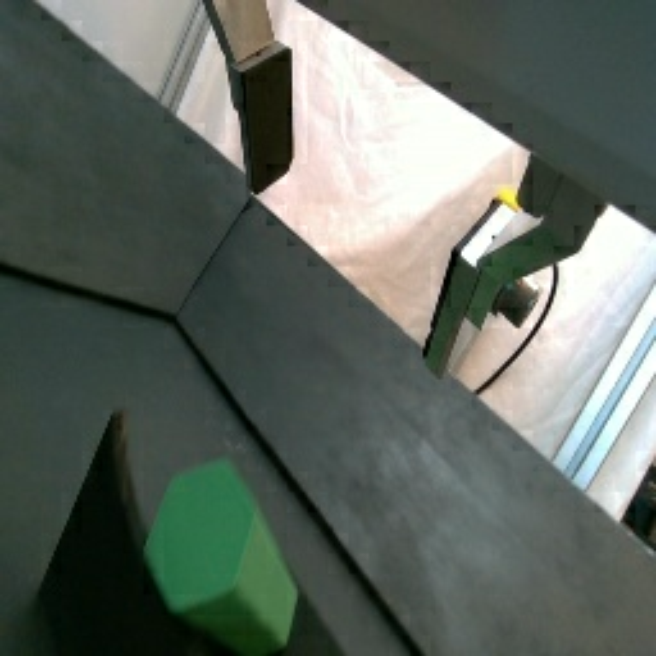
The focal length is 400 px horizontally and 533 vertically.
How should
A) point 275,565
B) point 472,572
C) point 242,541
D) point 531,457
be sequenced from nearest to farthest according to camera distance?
1. point 242,541
2. point 275,565
3. point 472,572
4. point 531,457

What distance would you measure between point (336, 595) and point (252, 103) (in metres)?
0.275

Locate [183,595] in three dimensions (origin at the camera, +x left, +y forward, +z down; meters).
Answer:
(0.046, 0.133, 0.067)

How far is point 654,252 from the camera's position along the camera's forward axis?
0.465m

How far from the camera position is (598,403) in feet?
1.441

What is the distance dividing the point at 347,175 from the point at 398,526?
450 millimetres

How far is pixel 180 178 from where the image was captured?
520mm

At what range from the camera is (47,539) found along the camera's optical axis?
199 millimetres

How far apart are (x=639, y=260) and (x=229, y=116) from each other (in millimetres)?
726

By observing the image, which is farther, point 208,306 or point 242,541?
point 208,306

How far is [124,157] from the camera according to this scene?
45.2 cm

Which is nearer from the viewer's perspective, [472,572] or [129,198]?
[472,572]

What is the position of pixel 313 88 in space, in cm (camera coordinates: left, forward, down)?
(1.2, 73.3, -33.3)

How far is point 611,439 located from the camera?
0.422 metres

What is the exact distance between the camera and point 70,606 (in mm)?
167

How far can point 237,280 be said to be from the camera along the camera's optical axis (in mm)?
531

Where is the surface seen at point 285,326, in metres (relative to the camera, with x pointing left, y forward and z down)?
(0.042, 0.486, -0.004)

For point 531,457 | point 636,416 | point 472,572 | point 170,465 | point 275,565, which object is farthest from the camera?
point 636,416

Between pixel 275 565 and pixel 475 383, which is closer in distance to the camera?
pixel 275 565

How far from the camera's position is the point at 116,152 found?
0.443m

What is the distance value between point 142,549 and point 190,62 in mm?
947

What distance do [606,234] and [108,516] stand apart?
569 mm

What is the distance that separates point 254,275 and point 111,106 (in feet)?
0.716
